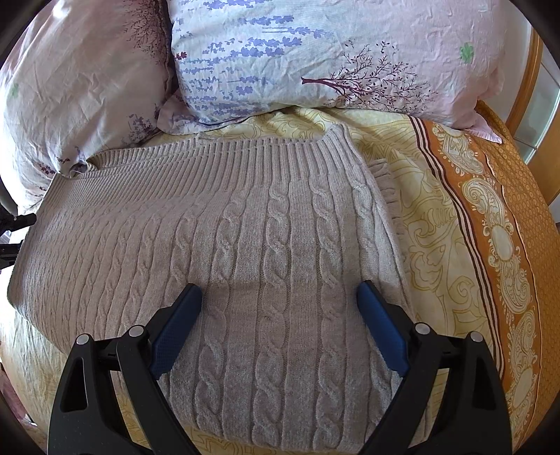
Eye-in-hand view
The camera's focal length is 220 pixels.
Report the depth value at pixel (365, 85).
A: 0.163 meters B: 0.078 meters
A
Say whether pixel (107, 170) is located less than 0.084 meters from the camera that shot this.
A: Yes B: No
B
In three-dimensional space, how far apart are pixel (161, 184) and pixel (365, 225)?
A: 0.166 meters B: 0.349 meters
A
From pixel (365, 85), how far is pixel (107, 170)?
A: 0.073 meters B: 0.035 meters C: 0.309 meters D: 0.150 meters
C
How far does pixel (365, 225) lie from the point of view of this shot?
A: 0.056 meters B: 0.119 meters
B
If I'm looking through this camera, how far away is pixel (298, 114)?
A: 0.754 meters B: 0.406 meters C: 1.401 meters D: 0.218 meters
D
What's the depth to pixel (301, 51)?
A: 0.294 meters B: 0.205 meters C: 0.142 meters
C
